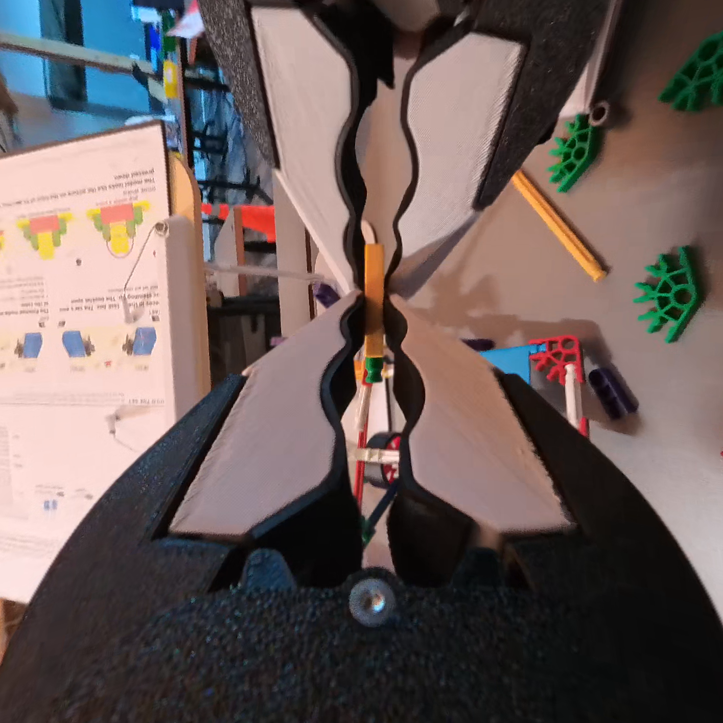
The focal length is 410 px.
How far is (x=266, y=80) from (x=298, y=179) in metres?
0.027

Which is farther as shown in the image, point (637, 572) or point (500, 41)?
point (500, 41)

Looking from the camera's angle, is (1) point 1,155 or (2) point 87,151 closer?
(2) point 87,151

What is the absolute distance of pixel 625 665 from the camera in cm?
4.6

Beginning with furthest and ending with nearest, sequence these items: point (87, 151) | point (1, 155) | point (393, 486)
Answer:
point (1, 155) > point (87, 151) > point (393, 486)

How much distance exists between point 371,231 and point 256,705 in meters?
0.368

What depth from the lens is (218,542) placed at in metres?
0.065

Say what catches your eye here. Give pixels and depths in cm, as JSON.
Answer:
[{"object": "grey table", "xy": [688, 377], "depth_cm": 15.6}, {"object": "yellow rod", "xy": [558, 226], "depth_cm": 19.4}]

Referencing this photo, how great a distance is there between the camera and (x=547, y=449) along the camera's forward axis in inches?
2.96

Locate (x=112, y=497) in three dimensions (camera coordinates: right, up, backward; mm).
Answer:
(-41, -22, -72)

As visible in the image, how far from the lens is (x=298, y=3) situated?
0.092 meters

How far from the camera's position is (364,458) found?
0.253 metres

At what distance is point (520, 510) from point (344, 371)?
5.0 cm

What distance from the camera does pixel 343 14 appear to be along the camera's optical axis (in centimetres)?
10.0

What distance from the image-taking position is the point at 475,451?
0.249 ft

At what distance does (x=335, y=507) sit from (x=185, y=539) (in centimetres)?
2.3

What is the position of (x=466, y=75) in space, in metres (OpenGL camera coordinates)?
(0.025, 0.067, -0.091)

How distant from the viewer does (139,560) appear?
63mm
